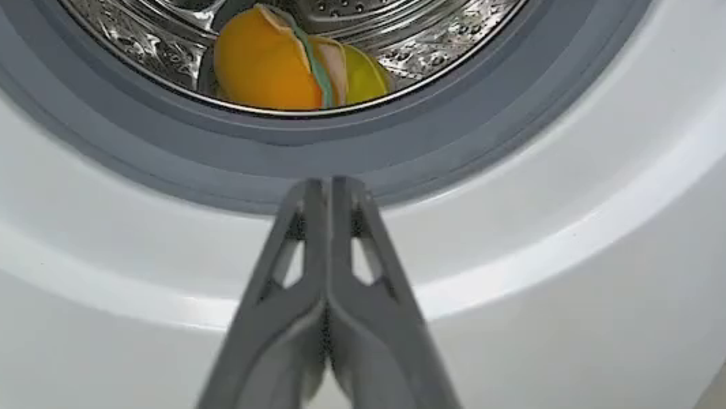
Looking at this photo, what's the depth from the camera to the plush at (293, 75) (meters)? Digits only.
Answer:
0.48
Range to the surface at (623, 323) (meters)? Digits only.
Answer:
0.43
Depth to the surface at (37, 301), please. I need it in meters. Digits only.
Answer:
0.38
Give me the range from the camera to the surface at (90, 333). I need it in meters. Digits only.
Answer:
0.40
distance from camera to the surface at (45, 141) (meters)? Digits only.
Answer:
0.34
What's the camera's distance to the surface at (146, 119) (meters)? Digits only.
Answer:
0.37
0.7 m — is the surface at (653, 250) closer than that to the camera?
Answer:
yep
